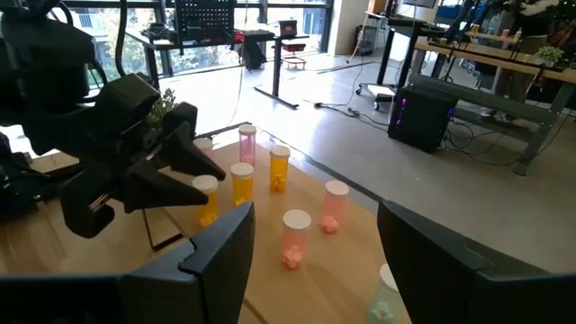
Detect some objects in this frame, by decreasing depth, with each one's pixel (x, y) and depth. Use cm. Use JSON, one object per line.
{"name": "black computer tower", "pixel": [364, 38], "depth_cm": 553.0}
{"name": "red step stool", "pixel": [293, 48], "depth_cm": 458.4}
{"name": "black backpack", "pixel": [253, 58], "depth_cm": 402.7}
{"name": "black standing desk", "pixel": [414, 29], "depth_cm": 299.4}
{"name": "black computer tower", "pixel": [419, 118], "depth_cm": 269.3}
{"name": "wooden workbench", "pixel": [544, 120], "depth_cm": 245.9}
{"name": "black pegboard panel", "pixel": [201, 21], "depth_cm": 208.9}
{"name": "pink pill bottle", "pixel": [247, 132], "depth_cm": 42.3}
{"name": "pink pill bottle", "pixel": [337, 192], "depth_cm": 31.3}
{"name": "wooden workbench", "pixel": [337, 282], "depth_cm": 29.1}
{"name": "pink pill bottle", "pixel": [296, 223], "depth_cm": 27.0}

